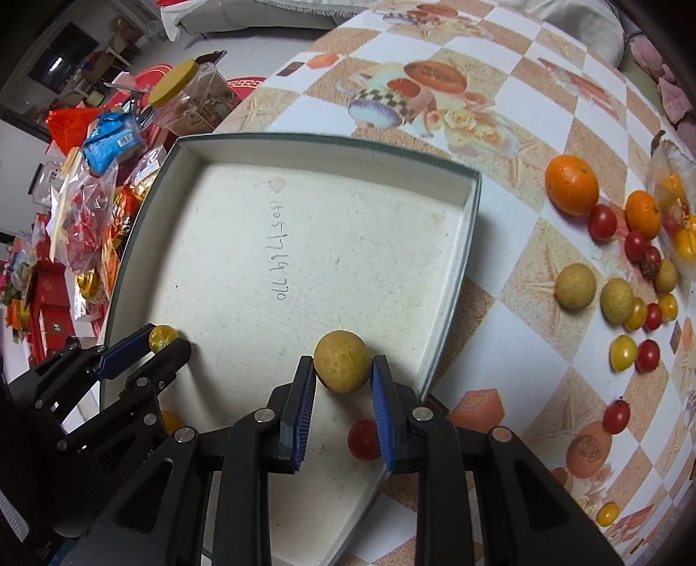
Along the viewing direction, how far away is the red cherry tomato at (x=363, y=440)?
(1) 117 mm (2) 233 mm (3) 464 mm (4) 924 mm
1
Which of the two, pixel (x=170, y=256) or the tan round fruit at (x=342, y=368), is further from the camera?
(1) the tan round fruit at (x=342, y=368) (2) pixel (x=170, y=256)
2
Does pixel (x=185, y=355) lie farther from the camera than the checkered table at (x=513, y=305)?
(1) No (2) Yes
2
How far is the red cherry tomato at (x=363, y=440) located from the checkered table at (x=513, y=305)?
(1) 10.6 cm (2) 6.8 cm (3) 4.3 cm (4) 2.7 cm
1
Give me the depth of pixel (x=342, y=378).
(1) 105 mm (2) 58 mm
1
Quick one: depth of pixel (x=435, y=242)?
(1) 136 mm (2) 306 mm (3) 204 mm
1
